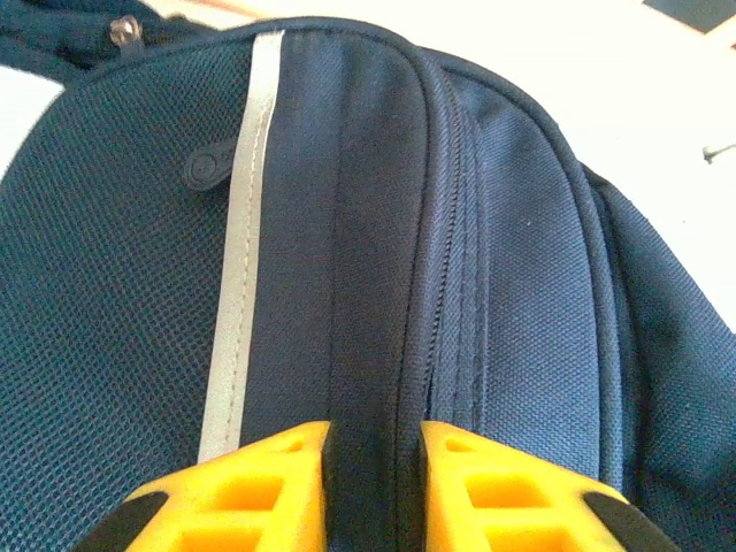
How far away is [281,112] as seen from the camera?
0.12 metres

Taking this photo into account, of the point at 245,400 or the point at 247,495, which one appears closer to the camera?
the point at 247,495

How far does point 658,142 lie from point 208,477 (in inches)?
26.39

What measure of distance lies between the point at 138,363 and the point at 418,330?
66 millimetres

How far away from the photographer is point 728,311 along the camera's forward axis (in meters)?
0.55

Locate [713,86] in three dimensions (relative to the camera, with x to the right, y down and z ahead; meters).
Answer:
(0.387, -0.214, 0.502)

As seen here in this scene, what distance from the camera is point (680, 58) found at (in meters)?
0.45

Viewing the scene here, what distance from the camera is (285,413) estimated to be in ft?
0.33

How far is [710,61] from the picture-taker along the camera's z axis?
0.46 m

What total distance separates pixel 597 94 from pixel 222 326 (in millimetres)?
516

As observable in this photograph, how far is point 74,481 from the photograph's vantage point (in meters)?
0.10

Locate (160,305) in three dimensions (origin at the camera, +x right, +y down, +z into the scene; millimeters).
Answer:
(-50, 6, 110)

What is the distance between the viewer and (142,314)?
10.9 cm

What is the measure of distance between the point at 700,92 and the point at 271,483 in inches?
25.12

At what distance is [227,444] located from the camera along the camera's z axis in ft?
0.33

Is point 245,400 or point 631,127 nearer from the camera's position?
point 245,400

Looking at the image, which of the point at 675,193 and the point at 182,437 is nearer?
the point at 182,437
